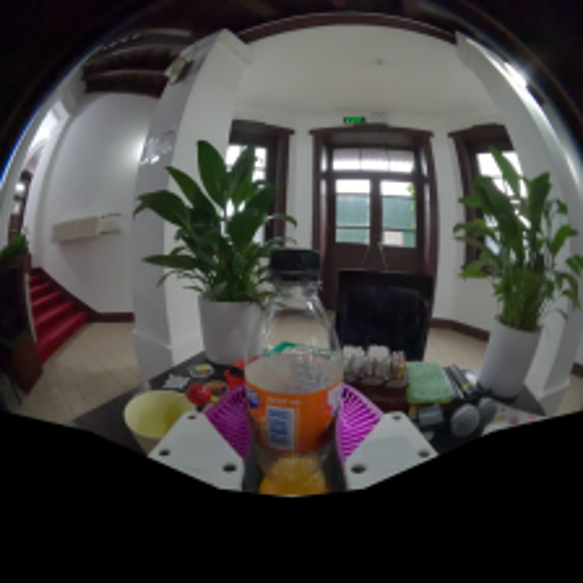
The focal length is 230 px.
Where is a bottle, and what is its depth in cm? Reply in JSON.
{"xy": [295, 370], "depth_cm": 9.4}
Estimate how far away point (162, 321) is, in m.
1.127
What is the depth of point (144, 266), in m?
1.129
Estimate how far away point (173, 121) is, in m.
0.925
